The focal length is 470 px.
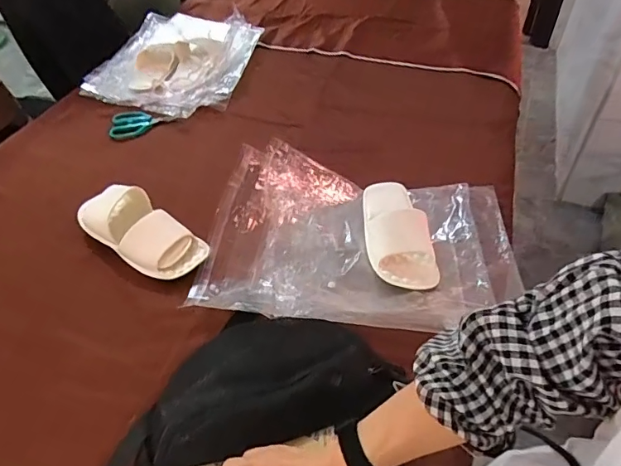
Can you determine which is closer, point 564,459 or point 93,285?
point 564,459

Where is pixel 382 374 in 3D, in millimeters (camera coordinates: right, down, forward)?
(88, 171, 565)

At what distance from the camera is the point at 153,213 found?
74.0 centimetres

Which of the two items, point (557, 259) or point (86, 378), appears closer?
point (86, 378)

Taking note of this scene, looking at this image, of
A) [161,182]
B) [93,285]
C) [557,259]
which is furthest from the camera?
[557,259]

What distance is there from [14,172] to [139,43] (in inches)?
19.90

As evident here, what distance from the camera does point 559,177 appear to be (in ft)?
6.425

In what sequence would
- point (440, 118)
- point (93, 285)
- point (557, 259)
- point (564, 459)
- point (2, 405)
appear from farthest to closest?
point (557, 259)
point (440, 118)
point (93, 285)
point (2, 405)
point (564, 459)

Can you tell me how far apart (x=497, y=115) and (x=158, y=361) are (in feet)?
2.839

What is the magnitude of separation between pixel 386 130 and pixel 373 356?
62.7 centimetres

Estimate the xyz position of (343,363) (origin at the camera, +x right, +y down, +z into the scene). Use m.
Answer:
(0.039, 0.154, 0.551)

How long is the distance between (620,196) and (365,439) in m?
1.778

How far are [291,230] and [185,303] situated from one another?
21.5 centimetres

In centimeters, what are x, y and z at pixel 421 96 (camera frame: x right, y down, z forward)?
(25.6, -31.5, 107.9)

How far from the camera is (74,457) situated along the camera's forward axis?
54.1 centimetres

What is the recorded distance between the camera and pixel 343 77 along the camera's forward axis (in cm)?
109.2

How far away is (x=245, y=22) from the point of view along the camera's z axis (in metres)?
1.236

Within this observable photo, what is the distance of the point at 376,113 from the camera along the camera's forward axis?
1.046m

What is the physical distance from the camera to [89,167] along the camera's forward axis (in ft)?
2.907

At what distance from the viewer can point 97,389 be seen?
601mm

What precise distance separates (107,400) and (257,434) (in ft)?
0.682

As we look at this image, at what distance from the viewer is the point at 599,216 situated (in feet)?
5.792

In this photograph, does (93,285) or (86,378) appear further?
(93,285)
